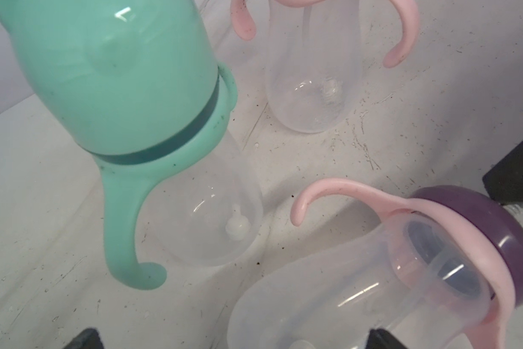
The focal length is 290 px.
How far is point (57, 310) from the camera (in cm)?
22.7
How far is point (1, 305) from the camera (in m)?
0.24
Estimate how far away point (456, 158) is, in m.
0.22
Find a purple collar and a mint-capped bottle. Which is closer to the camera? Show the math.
Purple collar: at (504, 236), depth ≈ 12.7 cm
Mint-capped bottle: at (110, 62), depth ≈ 8.4 cm
Comparison: 8.4 < 12.7
Closer to the camera: mint-capped bottle
